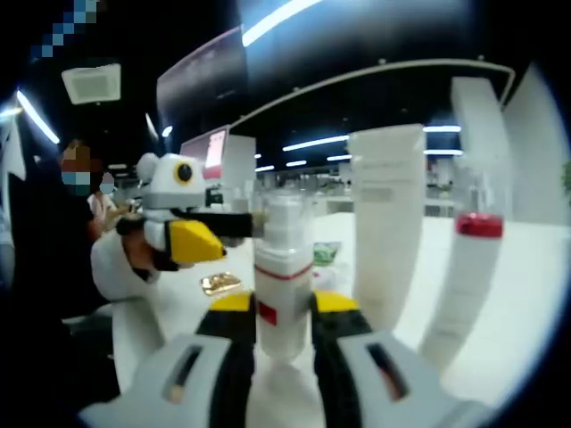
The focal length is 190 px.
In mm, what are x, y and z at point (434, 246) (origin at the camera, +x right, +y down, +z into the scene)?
(391, 92, 367)

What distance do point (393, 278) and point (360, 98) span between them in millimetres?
3878

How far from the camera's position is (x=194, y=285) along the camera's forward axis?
274mm

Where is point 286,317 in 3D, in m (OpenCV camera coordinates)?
(0.001, 0.060, 0.093)

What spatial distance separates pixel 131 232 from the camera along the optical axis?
5.77 inches

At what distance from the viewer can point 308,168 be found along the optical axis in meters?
5.386

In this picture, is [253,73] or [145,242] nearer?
[145,242]

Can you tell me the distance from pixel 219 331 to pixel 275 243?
0.160 feet

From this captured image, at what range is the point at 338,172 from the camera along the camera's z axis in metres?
5.272

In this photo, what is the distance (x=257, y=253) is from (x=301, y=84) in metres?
3.333

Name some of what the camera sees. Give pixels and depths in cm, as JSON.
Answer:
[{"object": "pump bottle", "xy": [284, 267], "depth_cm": 8.7}]

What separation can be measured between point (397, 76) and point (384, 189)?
3344 millimetres

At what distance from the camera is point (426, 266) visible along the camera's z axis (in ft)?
0.898

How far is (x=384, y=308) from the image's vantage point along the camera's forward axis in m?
0.107

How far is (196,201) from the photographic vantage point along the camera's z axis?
21.6cm

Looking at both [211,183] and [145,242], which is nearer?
[145,242]

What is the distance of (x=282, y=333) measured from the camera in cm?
9.6

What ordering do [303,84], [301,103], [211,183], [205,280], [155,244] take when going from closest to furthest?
1. [155,244]
2. [205,280]
3. [211,183]
4. [303,84]
5. [301,103]
